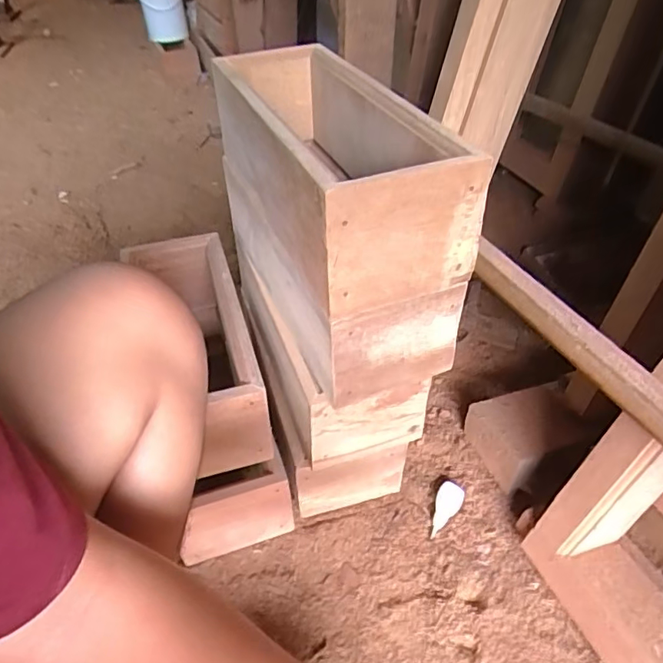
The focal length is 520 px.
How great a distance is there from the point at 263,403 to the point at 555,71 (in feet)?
3.03

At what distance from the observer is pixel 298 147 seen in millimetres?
441

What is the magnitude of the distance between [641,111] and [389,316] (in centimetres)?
84.0

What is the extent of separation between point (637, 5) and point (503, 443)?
2.552ft

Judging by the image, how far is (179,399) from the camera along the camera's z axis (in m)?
0.40

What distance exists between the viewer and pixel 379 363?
524 mm

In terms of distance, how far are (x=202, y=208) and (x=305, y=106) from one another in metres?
0.88

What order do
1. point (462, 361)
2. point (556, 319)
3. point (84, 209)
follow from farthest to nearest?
1. point (84, 209)
2. point (462, 361)
3. point (556, 319)

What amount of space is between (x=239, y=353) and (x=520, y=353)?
54.6 cm

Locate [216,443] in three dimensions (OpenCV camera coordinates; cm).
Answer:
(-13.3, 13.0, 59.7)

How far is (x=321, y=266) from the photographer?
43.9cm

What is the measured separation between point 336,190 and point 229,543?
50.4 centimetres

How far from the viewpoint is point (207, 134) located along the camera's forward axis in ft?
5.48

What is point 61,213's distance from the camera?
51.49 inches

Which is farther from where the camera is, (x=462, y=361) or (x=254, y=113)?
(x=462, y=361)

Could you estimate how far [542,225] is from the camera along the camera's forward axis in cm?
116.4

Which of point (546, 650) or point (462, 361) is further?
point (462, 361)

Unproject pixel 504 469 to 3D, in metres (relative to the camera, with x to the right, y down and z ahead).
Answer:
(0.237, 0.190, 0.709)

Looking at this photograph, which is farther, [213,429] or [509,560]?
[509,560]

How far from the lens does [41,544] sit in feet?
0.84

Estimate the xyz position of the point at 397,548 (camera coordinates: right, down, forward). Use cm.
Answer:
(8.8, 28.9, 68.7)

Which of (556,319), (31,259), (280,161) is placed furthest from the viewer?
(31,259)

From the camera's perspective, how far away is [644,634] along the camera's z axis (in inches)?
21.34
